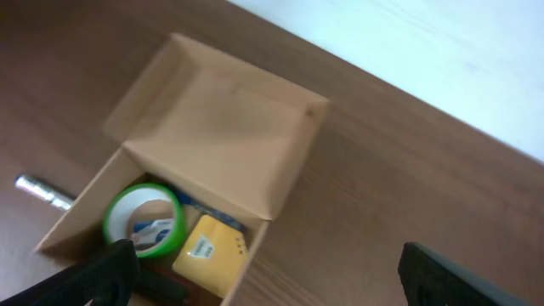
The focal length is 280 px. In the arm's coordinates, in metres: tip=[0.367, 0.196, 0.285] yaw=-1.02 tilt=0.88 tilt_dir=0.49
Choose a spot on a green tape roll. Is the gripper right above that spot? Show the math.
Green tape roll: at (144, 192)
Spot straight below the gripper: (253, 275)
Error right in the picture ≈ -0.145 m
Error up in the picture ≈ 0.095 m
Picture right, in the arm's axes = (cos(yaw), sin(yaw)) = (cos(-1.02), sin(-1.02)) = (0.523, -0.852)
Picture up, in the arm's axes = (-sin(yaw), cos(yaw)) = (0.852, 0.523)
Move = error right × picture right + error up × picture up = -0.145 × (0.523, -0.852) + 0.095 × (0.852, 0.523) = (0.005, 0.173) m
Goal = tip + move = (0.367, 0.196) + (0.005, 0.173) = (0.372, 0.369) m
Length of the move = √(0.005² + 0.173²) = 0.173 m
Lined up (within 0.02 m)? 0.173 ≥ 0.02, so no
